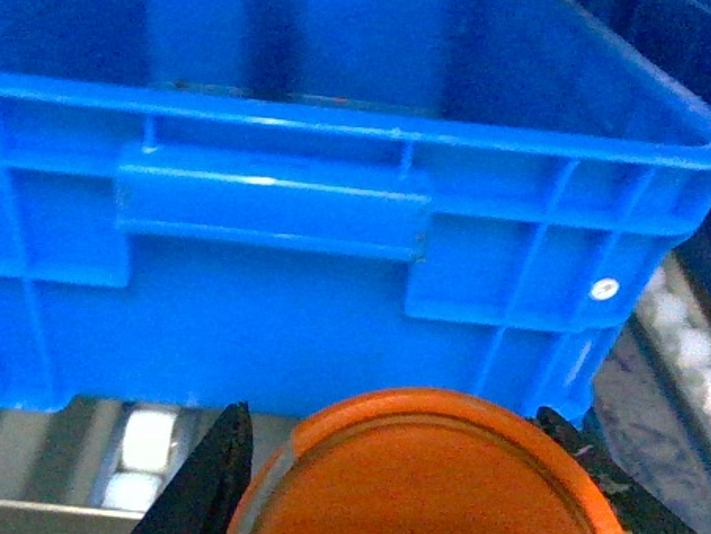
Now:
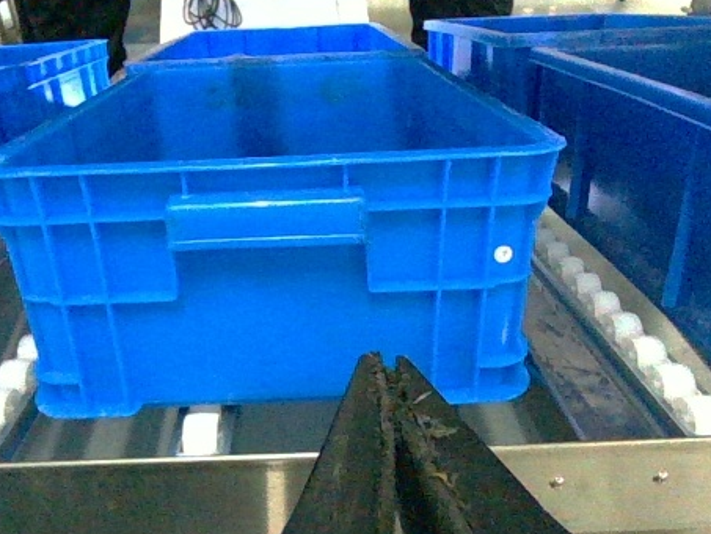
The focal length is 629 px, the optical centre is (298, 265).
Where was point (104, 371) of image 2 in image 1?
[21, 356]
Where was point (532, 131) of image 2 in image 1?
[693, 117]
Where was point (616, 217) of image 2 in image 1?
hidden
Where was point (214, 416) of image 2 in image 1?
[168, 420]
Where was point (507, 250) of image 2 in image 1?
[612, 285]
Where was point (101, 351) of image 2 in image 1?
[16, 332]
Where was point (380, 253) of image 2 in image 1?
[433, 269]
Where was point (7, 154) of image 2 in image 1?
out of view
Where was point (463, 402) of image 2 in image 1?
hidden
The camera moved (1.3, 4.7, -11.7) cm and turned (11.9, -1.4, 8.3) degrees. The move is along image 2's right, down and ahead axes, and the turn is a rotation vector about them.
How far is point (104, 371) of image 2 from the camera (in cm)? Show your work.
In image 1: (21, 356)
Lens distortion: small
Corrected for the turn = (21, 356) rotated by (-11.9, 1.4, -8.3) degrees = (50, 534)
Disparity in y = 534 - 371 = 163 px
Pixels from centre = 534 - 265 = 269 px
Depth = (focal length * move down - pixels from centre * move ahead) / disparity = (629 * 4.7 - 269 * (-11.7)) / 163 = (2956.3 - (-3147.3)) / 163 = 6103.6 / 163 = 37.4 cm
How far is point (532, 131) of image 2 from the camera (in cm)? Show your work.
In image 1: (693, 117)
Lens distortion: small
Corrected for the turn = (693, 117) rotated by (-11.9, 1.4, -8.3) degrees = (684, 194)
Disparity in x = 684 - 532 = 152 px
Pixels from centre = 684 - 298 = 386 px
Depth = (focal length * move right - pixels from centre * move ahead) / disparity = (629 * 1.3 - 386 * (-11.7)) / 152 = (817.7 - (-4516.2)) / 152 = 5333.9 / 152 = 35.1 cm
